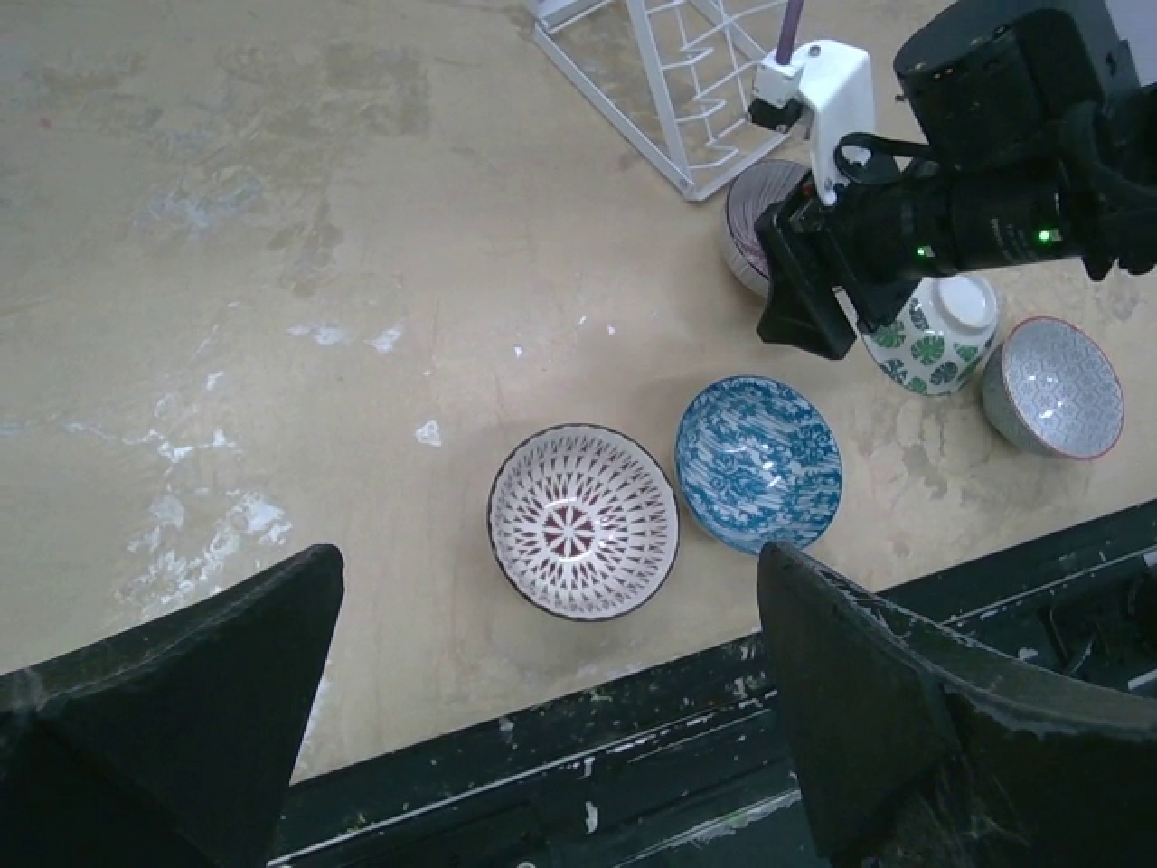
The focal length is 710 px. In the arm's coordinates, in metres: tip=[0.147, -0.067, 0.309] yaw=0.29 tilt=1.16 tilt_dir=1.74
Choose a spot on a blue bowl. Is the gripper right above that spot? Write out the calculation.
Blue bowl: at (760, 460)
Where the gripper would land: (438, 631)
Offset right in the image ~ 0.216 m
Offset up in the image ~ 0.118 m
Image right, in the arm's axes = (cos(yaw), sin(yaw)) = (cos(0.29), sin(0.29)) = (0.958, 0.286)
Image up, in the arm's axes = (-sin(yaw), cos(yaw)) = (-0.286, 0.958)
Move = offset right * image right + offset up * image up = 0.216 * (0.958, 0.286) + 0.118 * (-0.286, 0.958) = (0.173, 0.175) m
Target = tip + move = (0.147, -0.067) + (0.173, 0.175) = (0.320, 0.108) m
Length of the move = sqrt(0.173**2 + 0.175**2) = 0.246 m
Lined up (within 0.02 m)? 0.246 >= 0.02, so no
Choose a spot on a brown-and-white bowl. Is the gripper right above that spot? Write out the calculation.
Brown-and-white bowl: at (581, 521)
Where the gripper would land: (438, 631)
Offset right in the image ~ 0.085 m
Offset up in the image ~ 0.068 m
Image right, in the arm's axes = (cos(yaw), sin(yaw)) = (cos(0.29), sin(0.29)) = (0.958, 0.286)
Image up, in the arm's axes = (-sin(yaw), cos(yaw)) = (-0.286, 0.958)
Move = offset right * image right + offset up * image up = 0.085 * (0.958, 0.286) + 0.068 * (-0.286, 0.958) = (0.062, 0.089) m
Target = tip + move = (0.147, -0.067) + (0.062, 0.089) = (0.209, 0.022) m
Length of the move = sqrt(0.062**2 + 0.089**2) = 0.108 m
Lined up (within 0.02 m)? 0.108 >= 0.02, so no
